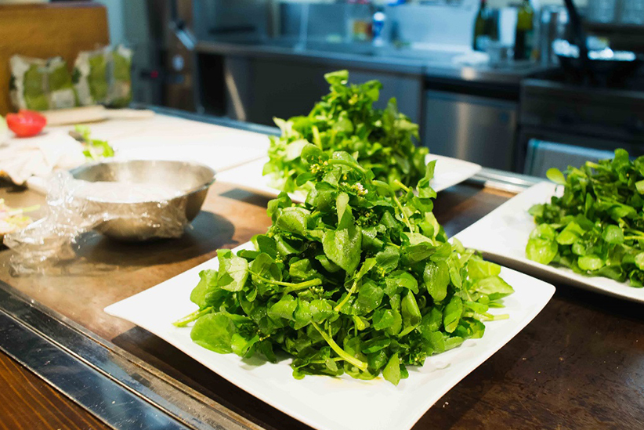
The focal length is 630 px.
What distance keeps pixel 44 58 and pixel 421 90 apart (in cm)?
178

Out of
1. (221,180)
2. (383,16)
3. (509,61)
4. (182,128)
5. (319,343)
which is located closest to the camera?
(319,343)

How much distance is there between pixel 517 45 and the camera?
10.7 ft

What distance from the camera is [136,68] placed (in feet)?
14.9

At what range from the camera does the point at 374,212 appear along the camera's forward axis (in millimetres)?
705

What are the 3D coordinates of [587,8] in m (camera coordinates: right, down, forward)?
(1.39, -1.08, 3.21)

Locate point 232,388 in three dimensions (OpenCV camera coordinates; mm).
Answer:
(-102, 197, 719)

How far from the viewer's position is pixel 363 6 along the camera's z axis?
4211 millimetres

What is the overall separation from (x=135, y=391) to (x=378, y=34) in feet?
12.1

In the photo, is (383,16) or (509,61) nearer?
(509,61)

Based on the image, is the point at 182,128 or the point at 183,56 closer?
the point at 182,128

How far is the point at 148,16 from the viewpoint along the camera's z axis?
4.45 m

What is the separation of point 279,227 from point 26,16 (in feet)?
5.82

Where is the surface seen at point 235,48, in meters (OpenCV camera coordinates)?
(-0.55, -1.06, 3.98)

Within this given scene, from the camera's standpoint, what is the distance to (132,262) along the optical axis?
3.40ft

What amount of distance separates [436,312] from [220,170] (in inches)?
33.6

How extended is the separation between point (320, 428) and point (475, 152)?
105 inches

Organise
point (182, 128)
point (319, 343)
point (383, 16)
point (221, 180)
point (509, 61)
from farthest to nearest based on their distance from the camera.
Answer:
point (383, 16) > point (509, 61) > point (182, 128) > point (221, 180) > point (319, 343)

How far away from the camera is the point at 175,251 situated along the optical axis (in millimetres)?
1079

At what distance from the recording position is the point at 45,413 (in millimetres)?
680

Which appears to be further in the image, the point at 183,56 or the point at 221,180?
the point at 183,56

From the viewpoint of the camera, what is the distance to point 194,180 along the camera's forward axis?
3.92ft

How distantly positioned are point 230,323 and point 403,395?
8.4 inches
